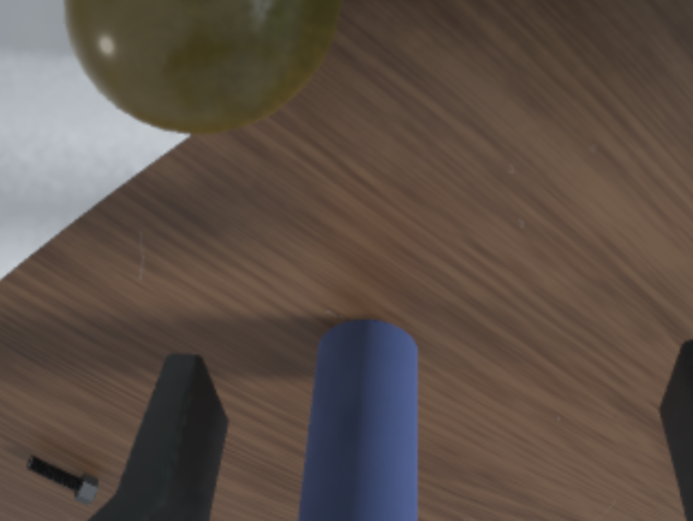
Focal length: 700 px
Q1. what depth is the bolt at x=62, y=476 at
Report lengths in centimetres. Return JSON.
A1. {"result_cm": 22.9}

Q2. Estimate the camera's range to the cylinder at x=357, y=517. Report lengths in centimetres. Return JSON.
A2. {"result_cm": 12.8}

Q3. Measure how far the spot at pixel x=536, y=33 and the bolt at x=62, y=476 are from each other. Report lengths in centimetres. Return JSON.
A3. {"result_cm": 21.1}

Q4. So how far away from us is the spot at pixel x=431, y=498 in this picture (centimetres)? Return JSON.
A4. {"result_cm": 22.6}

